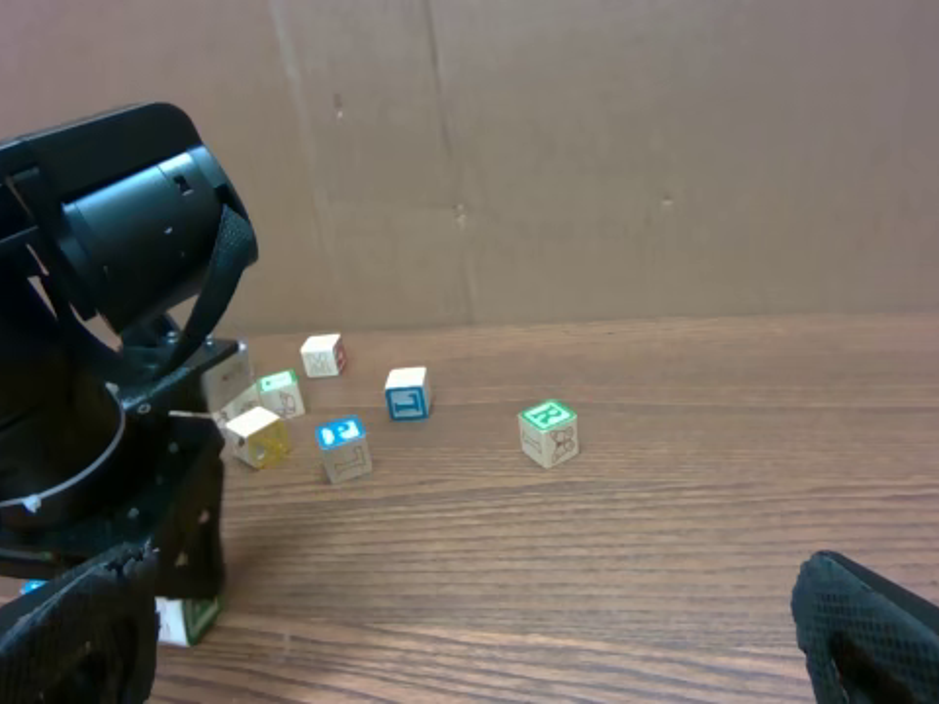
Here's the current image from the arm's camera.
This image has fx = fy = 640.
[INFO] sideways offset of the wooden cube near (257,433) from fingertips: left: 0.17 meters
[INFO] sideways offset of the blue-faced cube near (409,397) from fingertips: left: 0.07 meters
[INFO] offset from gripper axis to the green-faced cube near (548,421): right: 0.03 meters, then down: 0.14 meters
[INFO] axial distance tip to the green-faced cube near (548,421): 0.29 meters
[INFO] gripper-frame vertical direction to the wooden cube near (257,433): down
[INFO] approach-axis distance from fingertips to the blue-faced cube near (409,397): 0.36 meters
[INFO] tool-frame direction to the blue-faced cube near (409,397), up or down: down
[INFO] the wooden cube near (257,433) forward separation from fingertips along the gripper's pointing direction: 0.32 meters
